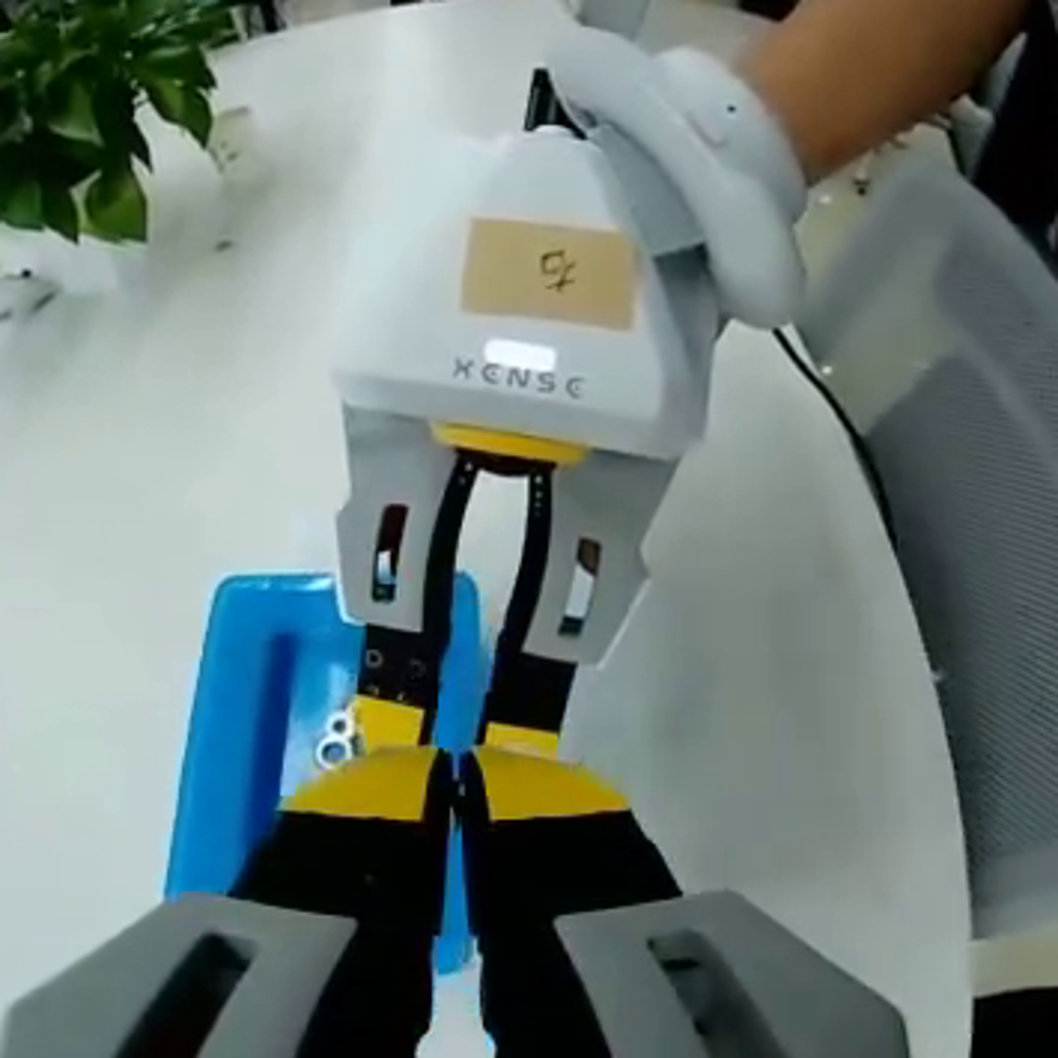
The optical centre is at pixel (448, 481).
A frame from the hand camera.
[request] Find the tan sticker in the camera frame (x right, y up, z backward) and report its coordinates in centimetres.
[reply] (1.1, 2.8, -8.8)
